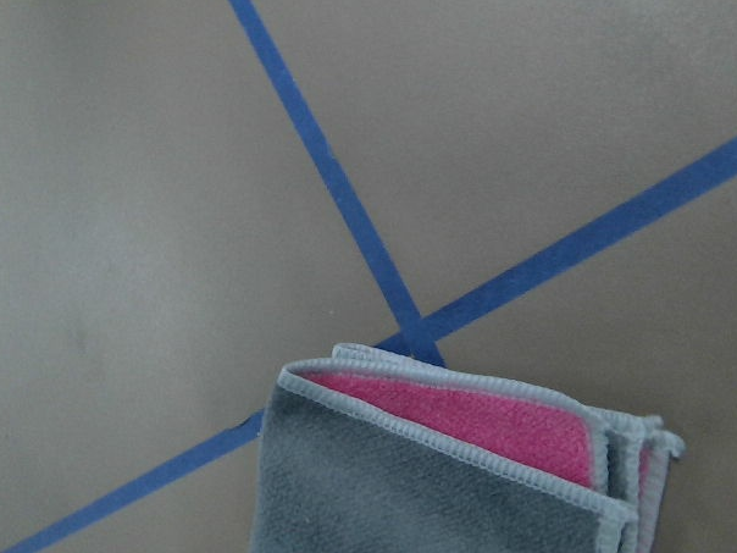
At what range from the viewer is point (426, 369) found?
200 millimetres

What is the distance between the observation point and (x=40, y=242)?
1.071ft

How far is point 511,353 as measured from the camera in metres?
0.199

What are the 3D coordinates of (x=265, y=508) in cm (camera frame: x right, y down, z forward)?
(-3.6, 8.2, 19.8)

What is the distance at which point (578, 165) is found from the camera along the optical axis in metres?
0.192

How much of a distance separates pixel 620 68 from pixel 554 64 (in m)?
0.022

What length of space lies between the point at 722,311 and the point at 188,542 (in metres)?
0.242

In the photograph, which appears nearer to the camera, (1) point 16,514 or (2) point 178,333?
(2) point 178,333

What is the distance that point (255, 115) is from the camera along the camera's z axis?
0.257 metres

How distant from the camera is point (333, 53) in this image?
0.785ft

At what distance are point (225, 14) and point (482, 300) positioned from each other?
18.5cm

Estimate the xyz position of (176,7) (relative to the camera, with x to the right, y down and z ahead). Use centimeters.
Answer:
(-9.7, -13.6, 28.3)

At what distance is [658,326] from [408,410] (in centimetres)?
8.5

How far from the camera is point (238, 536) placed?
251mm

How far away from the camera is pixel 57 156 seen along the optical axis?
0.323 meters

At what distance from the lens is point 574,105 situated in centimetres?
19.4

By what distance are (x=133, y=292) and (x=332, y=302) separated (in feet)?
0.392

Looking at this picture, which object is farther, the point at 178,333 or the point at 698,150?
the point at 178,333

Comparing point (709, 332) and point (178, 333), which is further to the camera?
point (178, 333)

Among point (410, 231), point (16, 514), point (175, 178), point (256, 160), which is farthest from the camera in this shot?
point (16, 514)

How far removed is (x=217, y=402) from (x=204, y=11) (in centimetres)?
18.9

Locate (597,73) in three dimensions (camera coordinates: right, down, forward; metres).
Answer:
(0.077, -0.068, 0.191)

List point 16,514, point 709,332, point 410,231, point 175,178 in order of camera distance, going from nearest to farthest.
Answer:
point 709,332, point 410,231, point 175,178, point 16,514
